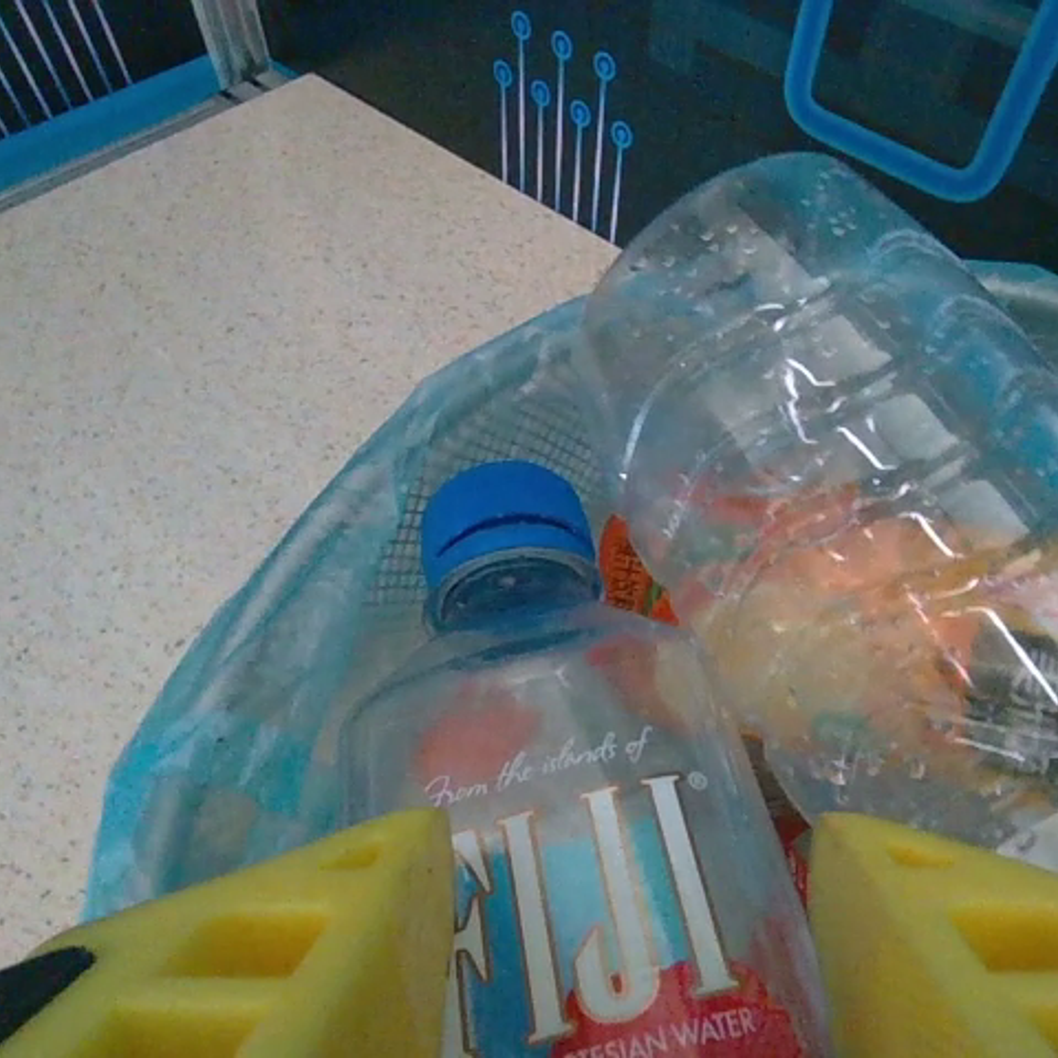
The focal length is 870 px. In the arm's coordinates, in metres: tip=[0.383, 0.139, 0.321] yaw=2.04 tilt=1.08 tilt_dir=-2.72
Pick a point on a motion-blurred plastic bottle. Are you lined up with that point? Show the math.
Motion-blurred plastic bottle: at (605, 827)
Spot straight below the gripper: (617, 907)
Error right in the picture ≈ -0.002 m
Error up in the picture ≈ 0.010 m
Picture right, in the arm's axes = (cos(yaw), sin(yaw)) = (cos(2.04), sin(2.04)) = (-0.452, 0.892)
Picture up, in the arm's axes = (-sin(yaw), cos(yaw)) = (-0.892, -0.452)
Move = error right × picture right + error up × picture up = -0.002 × (-0.452, 0.892) + 0.010 × (-0.892, -0.452) = (-0.008, -0.006) m
Target = tip + move = (0.383, 0.139) + (-0.008, -0.006) = (0.375, 0.133) m
Distance to move = √((-0.008)² + (-0.006)²) = 0.010 m
Lined up (within 0.02 m)? 0.010 < 0.02, so yes
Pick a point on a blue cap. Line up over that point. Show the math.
Blue cap: at (508, 505)
Spot straight below the gripper: (617, 907)
Error right in the picture ≈ -0.019 m
Error up in the picture ≈ 0.068 m
Picture right, in the arm's axes = (cos(yaw), sin(yaw)) = (cos(2.04), sin(2.04)) = (-0.452, 0.892)
Picture up, in the arm's axes = (-sin(yaw), cos(yaw)) = (-0.892, -0.452)
Move = error right × picture right + error up × picture up = -0.019 × (-0.452, 0.892) + 0.068 × (-0.892, -0.452) = (-0.052, -0.048) m
Target = tip + move = (0.383, 0.139) + (-0.052, -0.048) = (0.331, 0.091) m
Distance to move = √((-0.052)² + (-0.048)²) = 0.071 m
Lined up before the move (within 0.02 m)? 0.071 ≥ 0.02, so no
